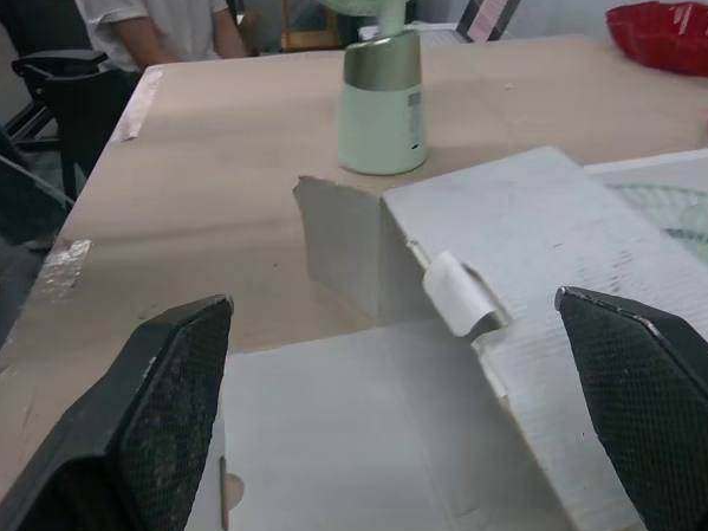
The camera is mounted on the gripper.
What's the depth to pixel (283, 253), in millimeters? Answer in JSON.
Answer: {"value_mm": 306}
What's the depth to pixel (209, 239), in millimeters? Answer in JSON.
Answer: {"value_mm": 322}
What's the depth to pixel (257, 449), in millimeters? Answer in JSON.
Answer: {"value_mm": 201}
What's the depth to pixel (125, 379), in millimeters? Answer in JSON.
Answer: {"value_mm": 65}
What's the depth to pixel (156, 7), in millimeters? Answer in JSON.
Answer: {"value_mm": 1088}
